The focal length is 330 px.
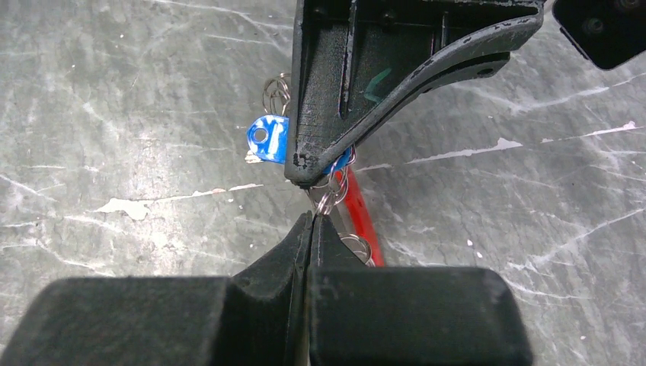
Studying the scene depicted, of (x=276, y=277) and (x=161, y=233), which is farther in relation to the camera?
(x=161, y=233)

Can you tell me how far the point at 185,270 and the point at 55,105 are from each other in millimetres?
166

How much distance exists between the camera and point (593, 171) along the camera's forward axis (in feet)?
0.887

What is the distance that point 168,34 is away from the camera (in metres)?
0.279

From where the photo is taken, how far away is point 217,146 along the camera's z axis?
0.251m

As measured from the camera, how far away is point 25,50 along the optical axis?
0.264 metres

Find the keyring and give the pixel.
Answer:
(329, 198)

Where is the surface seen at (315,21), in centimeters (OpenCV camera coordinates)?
(-0.6, -6.9, 14.3)

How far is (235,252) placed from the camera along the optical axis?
227 mm

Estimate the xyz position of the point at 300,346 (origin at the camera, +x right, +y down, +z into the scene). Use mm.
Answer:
(-6, 34, 67)

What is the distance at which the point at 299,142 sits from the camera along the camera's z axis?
0.147 metres

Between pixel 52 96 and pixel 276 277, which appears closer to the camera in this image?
pixel 276 277

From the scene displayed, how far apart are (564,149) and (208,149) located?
29.0cm

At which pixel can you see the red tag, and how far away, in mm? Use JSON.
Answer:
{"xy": [362, 220], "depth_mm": 239}

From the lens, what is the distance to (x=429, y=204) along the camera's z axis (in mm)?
250

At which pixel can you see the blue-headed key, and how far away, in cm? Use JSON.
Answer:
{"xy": [267, 142], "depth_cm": 15.5}

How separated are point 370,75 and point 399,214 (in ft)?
0.417

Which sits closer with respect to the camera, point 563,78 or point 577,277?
point 577,277

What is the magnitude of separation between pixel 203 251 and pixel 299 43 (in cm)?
15.6

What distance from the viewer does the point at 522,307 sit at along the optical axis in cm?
23.1
